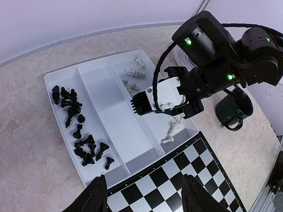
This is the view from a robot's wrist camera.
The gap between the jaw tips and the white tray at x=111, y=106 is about 0.26 meters.
